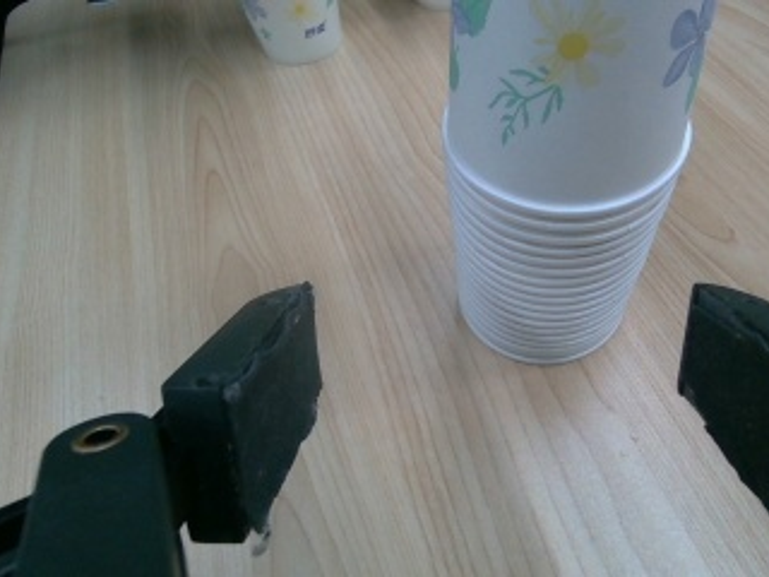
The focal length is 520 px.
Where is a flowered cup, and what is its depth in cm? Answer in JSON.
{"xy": [299, 30], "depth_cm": 32.4}
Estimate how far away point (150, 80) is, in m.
0.341
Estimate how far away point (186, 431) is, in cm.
6.4
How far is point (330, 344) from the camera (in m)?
0.227
